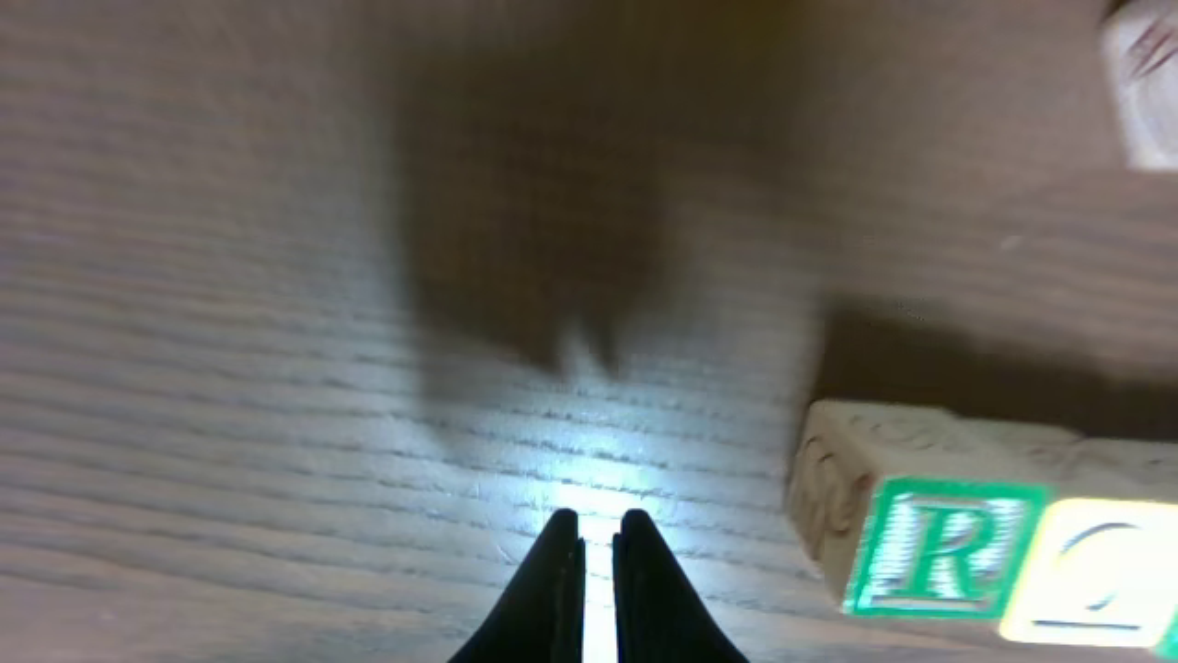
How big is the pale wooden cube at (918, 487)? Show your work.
Actual size ≈ 4.1 cm
Edges: (909, 616), (925, 407)
Apparent size = √((925 − 909)² + (616 − 407)²) = 210 px
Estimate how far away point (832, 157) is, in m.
0.109
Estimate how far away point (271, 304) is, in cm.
11.2
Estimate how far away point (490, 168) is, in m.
0.107
